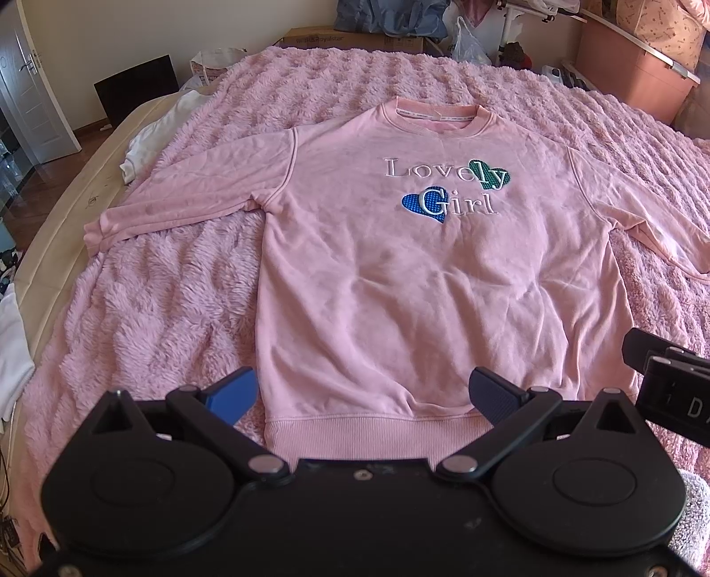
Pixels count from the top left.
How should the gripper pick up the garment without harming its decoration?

Pinch it gently by the plain fabric at the hem or sleeves, keeping clear of the embroidered lettering and hearts.

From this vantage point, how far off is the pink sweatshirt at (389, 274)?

About 424 mm

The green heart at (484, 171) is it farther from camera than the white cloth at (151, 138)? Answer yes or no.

No

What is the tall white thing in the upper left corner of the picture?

It is a white door with a metal handle.

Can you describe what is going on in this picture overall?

A long-sleeved top is spread out on a bed covered with a fluffy pink blanket, with a black gripper in the foreground. Around the bed are assorted household things, including bags, a cardboard box and a storage container, and a white door stands at the left.

